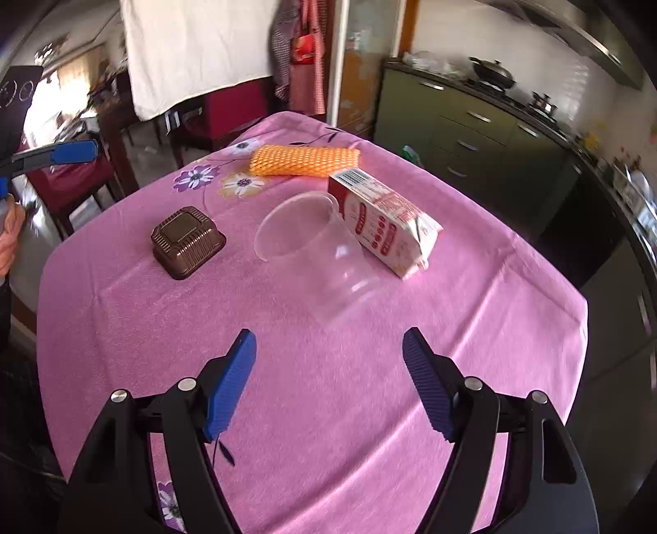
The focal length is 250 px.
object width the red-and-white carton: 6.2 cm.
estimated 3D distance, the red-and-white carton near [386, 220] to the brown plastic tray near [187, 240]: 17.9 cm.
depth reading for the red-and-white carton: 20.8 cm.
